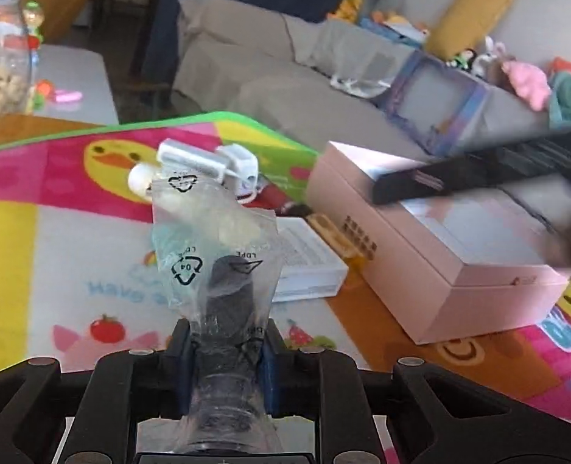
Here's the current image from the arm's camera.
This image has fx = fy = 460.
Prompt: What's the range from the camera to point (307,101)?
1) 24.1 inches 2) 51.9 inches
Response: 2

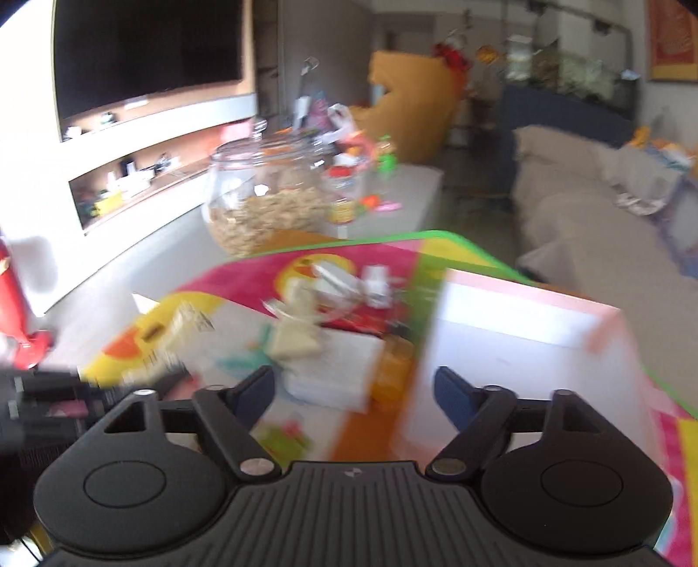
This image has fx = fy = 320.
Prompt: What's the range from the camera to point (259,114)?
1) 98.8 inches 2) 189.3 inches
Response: 1

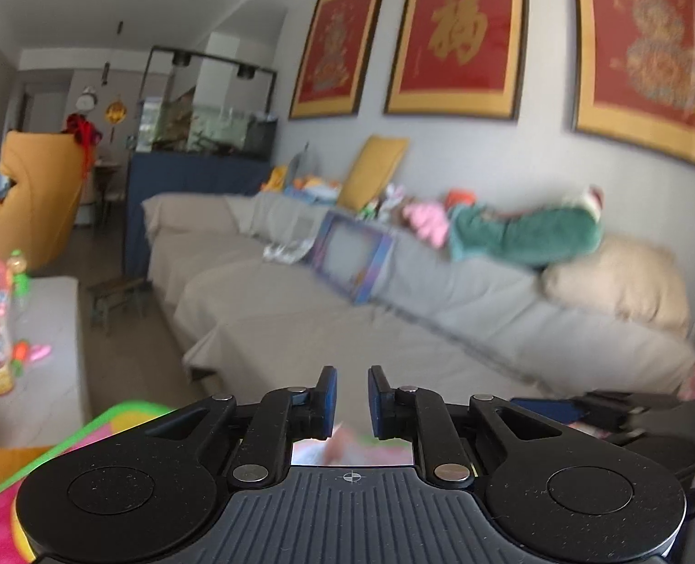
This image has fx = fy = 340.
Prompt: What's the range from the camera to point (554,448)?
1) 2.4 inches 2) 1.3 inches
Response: 1

